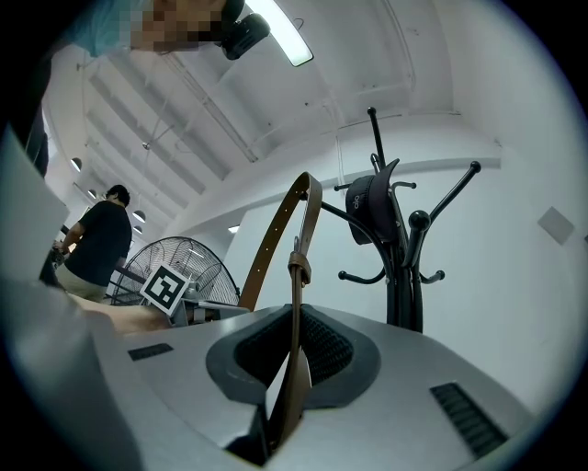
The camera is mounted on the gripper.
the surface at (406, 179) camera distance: 69.9 cm
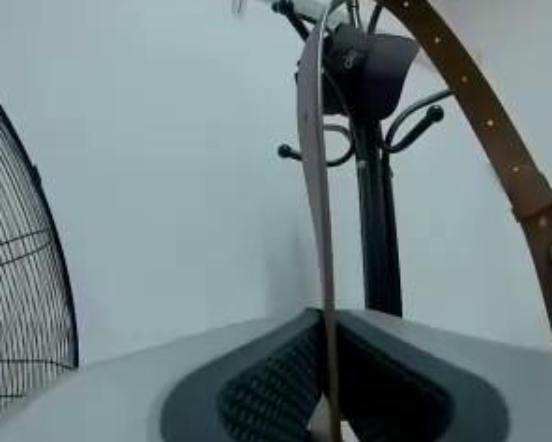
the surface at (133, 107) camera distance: 65.5 cm
